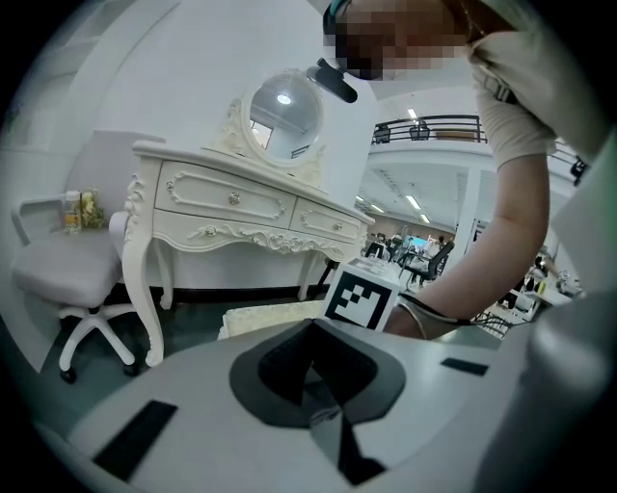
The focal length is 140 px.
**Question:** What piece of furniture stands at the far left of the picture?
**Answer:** A swivel chair on casters

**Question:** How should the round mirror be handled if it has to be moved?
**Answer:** Gently, by its frame, avoiding the glass

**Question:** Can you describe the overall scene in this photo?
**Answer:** A fisheye view shows a bright indoor space with pale, ornate furniture against a white wall and a person leaning in from the right. Behind them is an open work area with ceiling lights, more chairs and an upper level with a railing. Part of the gripper or device carrying the camera fills the foreground.

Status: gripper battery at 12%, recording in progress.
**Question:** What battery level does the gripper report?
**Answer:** The gripper reports a battery level of 12%.

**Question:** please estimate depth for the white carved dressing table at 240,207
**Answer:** 37.3cm

